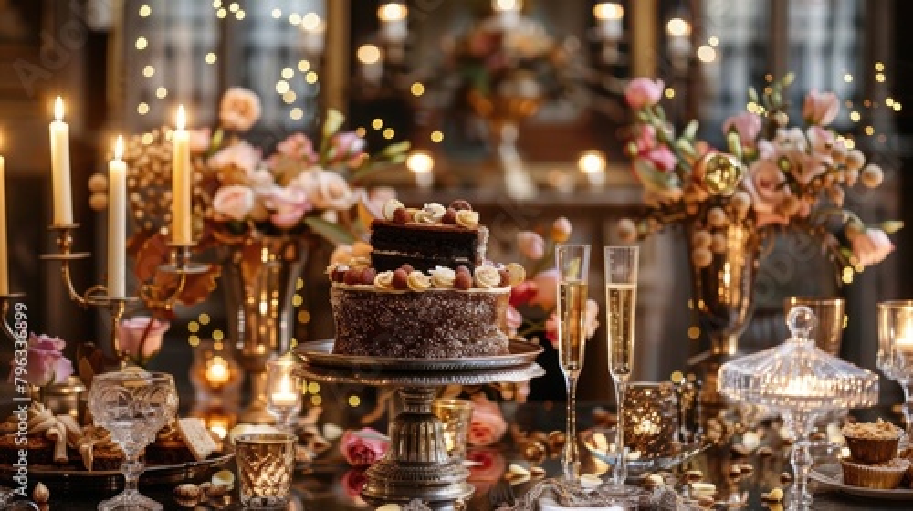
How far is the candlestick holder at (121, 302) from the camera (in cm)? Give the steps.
Edges: (54, 224), (170, 309)
Actual size ≈ 20.9 cm
Apparent size = √((170 − 54)² + (309 − 224)²) = 144 px
Focal length ≈ 1490 px
Depth = focal length × actual size / apparent size = 1490 × 20.9 / 144 = 216.3 cm
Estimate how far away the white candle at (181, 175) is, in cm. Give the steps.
Edges: (182, 105), (182, 246)
Actual size ≈ 20.8 cm
Apparent size = 246 − 105 = 141 px
Depth = focal length × actual size / apparent size = 1490 × 20.8 / 141 = 219.8 cm
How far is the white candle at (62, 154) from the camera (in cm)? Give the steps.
Edges: (57, 96), (63, 228)
Actual size ≈ 18.7 cm
Apparent size = √((63 − 57)² + (228 − 96)²) = 132 px
Depth = focal length × actual size / apparent size = 1490 × 18.7 / 132 = 211.1 cm
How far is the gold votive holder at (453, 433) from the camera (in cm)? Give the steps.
Edges: (459, 399), (460, 459)
Actual size ≈ 8.2 cm
Apparent size = √((460 − 459)² + (459 − 399)²) = 60 px
Depth = focal length × actual size / apparent size = 1490 × 8.2 / 60 = 203.6 cm
